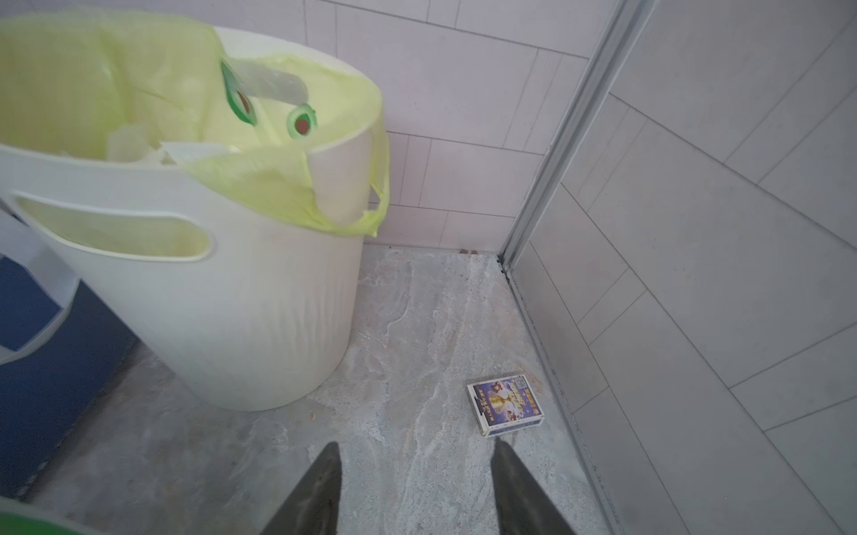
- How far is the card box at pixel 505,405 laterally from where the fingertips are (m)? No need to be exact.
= right 0.12
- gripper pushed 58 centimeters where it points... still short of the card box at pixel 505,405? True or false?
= false
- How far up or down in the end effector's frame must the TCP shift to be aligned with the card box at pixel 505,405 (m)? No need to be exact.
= down 0.23
